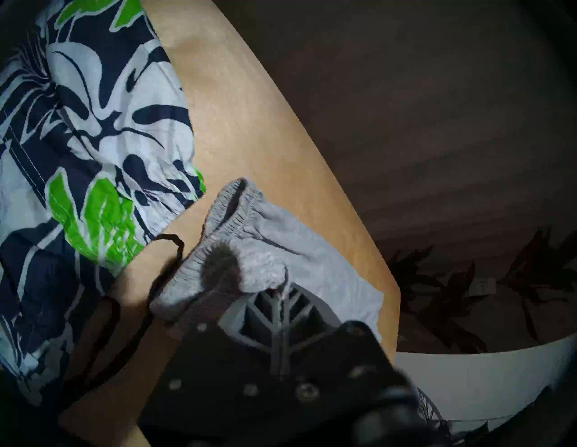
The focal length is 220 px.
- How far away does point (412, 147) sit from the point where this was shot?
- 0.786 m
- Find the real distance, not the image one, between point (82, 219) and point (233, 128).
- 0.176 m
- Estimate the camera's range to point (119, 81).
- 0.129 m
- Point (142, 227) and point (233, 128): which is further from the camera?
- point (233, 128)
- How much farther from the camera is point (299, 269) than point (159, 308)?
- 0.131 m
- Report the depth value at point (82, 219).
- 0.114 m
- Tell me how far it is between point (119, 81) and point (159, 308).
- 0.161 m
